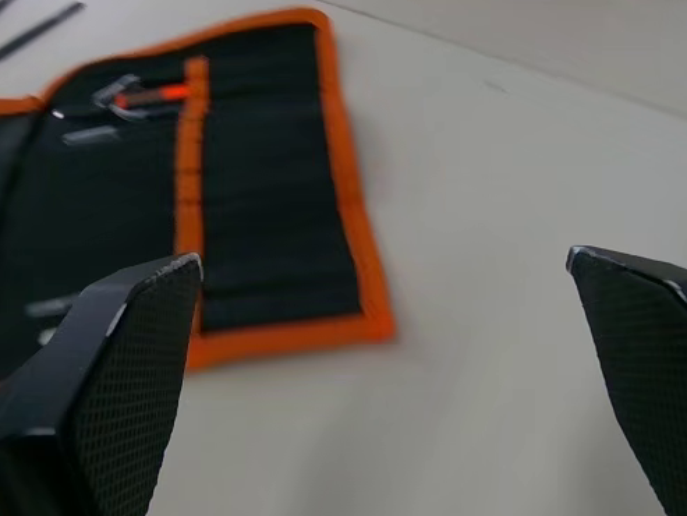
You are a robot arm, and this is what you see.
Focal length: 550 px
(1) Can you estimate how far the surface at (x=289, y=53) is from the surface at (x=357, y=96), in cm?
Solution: 5.1 cm
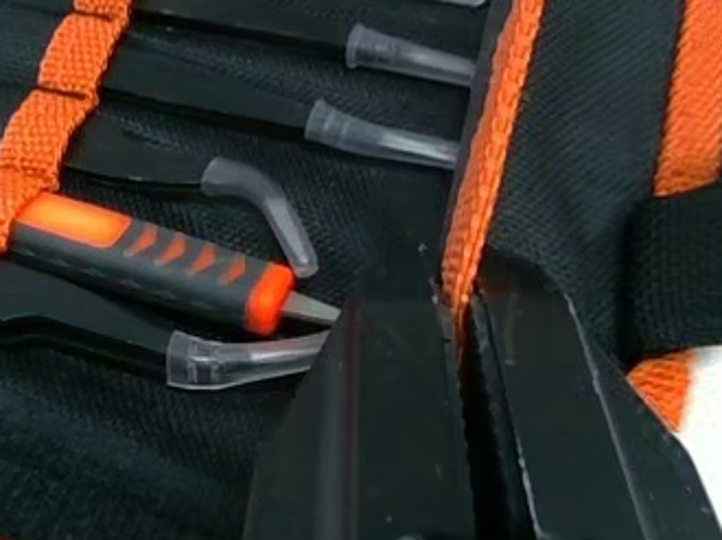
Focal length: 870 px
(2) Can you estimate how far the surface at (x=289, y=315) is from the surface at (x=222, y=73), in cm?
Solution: 4.3 cm
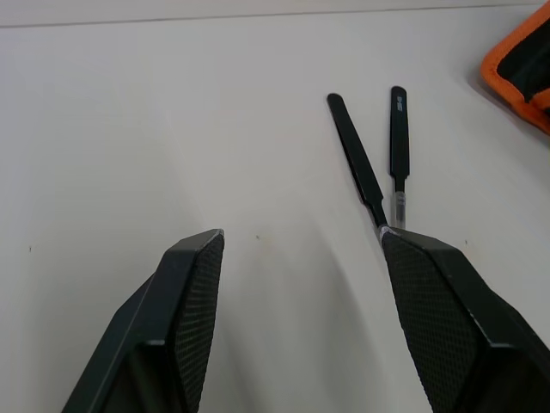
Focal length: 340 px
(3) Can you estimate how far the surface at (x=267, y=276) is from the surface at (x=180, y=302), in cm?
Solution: 6.6 cm
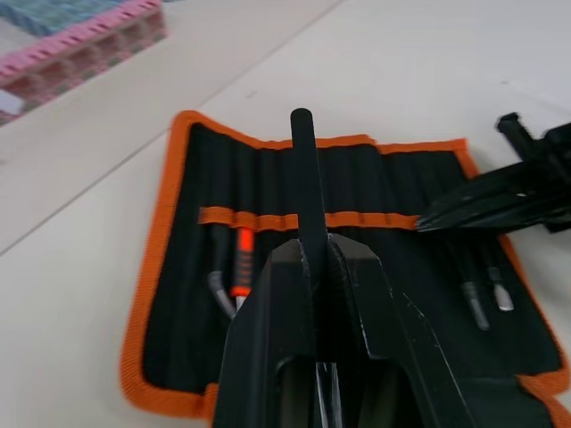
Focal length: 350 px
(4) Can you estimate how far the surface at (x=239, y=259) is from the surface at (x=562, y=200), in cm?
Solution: 17.2 cm
